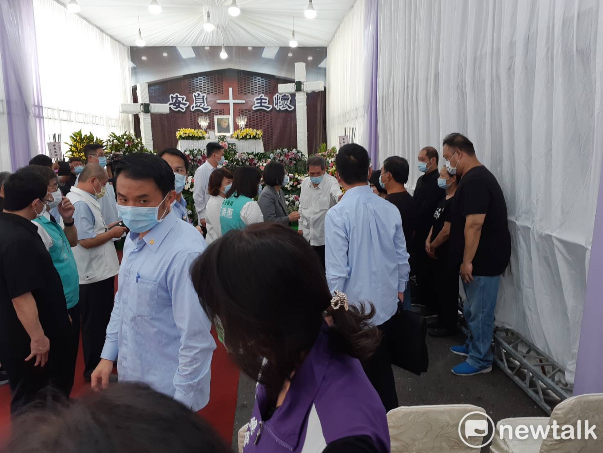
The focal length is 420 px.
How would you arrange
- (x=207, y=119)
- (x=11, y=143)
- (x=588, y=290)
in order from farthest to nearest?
(x=207, y=119) → (x=11, y=143) → (x=588, y=290)

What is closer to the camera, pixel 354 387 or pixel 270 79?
pixel 354 387

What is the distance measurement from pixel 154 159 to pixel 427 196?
2.89 metres

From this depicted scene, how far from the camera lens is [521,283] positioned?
294 cm

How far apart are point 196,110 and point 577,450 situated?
13852mm

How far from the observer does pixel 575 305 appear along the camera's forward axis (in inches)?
95.0

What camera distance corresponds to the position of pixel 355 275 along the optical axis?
7.47 feet

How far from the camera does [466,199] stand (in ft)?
9.23

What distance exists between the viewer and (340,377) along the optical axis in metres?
0.78

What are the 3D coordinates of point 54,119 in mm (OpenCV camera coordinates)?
(-4884, -2115, 8273)

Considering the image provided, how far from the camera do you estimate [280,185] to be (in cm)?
432

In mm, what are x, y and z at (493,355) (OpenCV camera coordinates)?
(1423, 955, 3107)

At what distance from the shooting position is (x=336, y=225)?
225 cm

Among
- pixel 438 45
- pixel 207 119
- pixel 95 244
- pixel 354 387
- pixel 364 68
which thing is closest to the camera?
pixel 354 387

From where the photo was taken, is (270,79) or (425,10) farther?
(270,79)

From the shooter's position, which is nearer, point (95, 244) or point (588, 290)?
point (588, 290)

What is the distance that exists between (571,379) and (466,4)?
313 cm

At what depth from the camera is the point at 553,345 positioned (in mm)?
2643

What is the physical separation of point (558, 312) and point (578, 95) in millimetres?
1299

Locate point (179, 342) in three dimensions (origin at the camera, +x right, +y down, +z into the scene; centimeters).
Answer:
(-44, 42, 151)

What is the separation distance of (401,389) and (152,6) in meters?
7.90

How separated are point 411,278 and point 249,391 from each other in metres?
2.34

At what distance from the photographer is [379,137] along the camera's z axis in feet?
22.5
